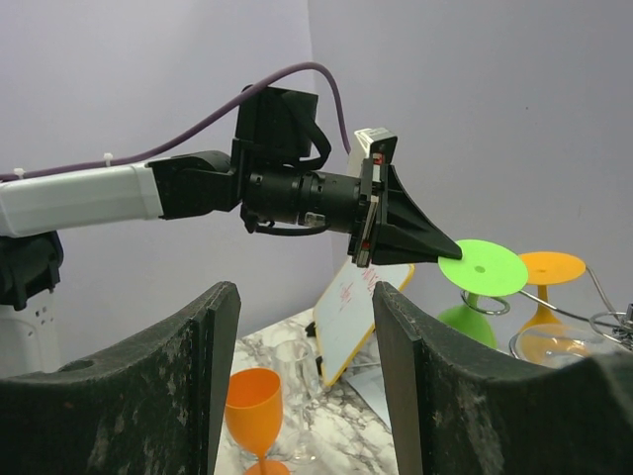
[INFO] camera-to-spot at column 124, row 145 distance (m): 0.787
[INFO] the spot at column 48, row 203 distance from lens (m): 0.376
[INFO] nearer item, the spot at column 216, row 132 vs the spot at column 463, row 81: spot at column 463, row 81
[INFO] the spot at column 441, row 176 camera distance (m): 0.830
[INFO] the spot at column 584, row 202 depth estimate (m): 0.633
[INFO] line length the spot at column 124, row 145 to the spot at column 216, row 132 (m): 0.207
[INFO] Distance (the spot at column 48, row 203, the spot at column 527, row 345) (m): 0.434
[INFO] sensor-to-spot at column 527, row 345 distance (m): 0.253
